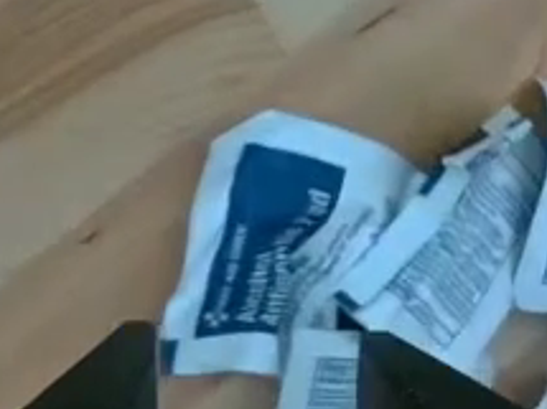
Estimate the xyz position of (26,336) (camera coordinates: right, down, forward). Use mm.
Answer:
(-42, 23, 137)

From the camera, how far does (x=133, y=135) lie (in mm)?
132

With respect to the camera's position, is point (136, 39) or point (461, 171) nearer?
point (136, 39)

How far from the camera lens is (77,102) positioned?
127 mm

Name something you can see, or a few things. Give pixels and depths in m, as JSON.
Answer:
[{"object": "blue-printed sachet", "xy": [258, 252], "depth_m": 0.145}]

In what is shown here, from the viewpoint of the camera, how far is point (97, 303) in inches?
5.51

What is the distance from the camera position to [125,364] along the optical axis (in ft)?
0.30

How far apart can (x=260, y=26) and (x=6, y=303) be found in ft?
0.20

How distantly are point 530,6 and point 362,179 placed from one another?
0.04m

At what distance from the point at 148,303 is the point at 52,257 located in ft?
0.07

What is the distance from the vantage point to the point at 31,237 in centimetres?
13.1

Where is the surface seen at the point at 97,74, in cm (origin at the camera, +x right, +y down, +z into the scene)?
(-2.8, -2.0, 12.7)

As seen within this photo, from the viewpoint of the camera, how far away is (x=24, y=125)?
125 mm

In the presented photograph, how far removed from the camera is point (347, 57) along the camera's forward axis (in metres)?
0.14

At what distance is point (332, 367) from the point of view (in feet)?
0.51

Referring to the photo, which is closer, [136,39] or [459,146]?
[136,39]
